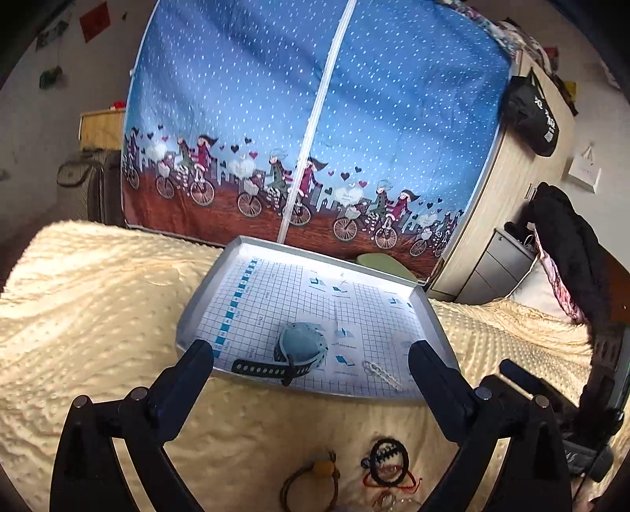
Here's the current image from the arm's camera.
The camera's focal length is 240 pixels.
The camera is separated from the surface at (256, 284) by 0.35 meters.
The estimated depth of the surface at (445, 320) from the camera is 0.41 meters.
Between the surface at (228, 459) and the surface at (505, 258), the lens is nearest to the surface at (228, 459).
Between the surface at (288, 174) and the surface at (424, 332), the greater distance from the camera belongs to the surface at (288, 174).
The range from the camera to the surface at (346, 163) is 0.75 meters.
